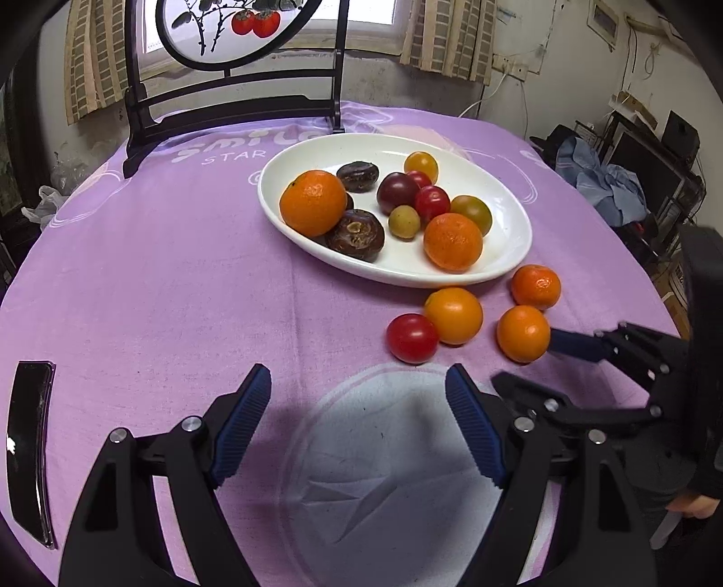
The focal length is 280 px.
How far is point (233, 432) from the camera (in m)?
0.07
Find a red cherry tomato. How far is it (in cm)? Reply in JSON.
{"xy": [412, 339], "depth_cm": 14.7}
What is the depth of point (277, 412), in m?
0.13
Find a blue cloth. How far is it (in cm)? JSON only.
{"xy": [578, 168], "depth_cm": 73.2}
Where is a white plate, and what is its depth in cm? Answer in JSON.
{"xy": [352, 147], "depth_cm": 30.3}
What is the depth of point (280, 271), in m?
0.19
